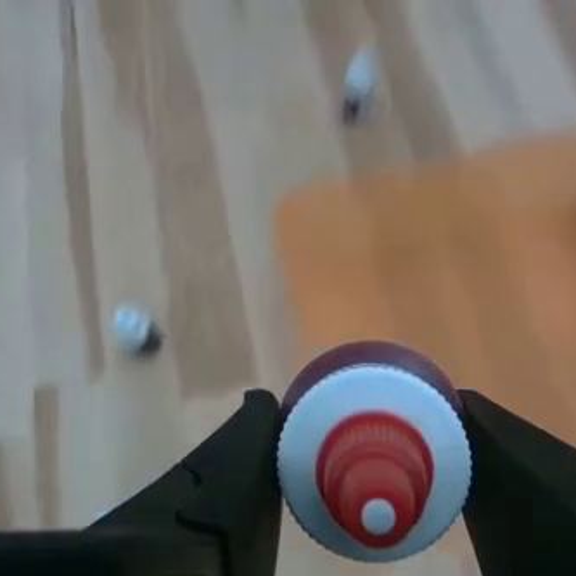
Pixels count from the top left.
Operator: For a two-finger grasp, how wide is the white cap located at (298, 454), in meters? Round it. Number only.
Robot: 0.03
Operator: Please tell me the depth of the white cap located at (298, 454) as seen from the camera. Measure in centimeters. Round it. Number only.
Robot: 8
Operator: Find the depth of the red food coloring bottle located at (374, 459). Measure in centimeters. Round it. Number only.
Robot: 7
